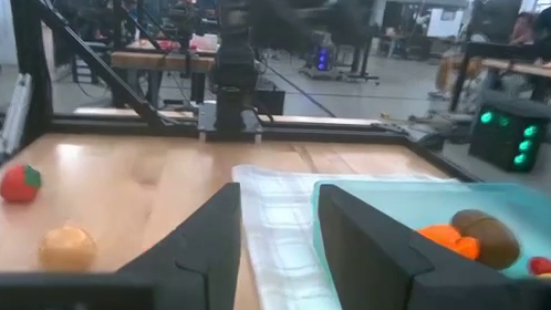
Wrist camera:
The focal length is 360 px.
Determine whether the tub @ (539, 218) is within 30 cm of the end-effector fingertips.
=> No
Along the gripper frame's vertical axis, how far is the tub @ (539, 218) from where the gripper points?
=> Down by 15.7 cm
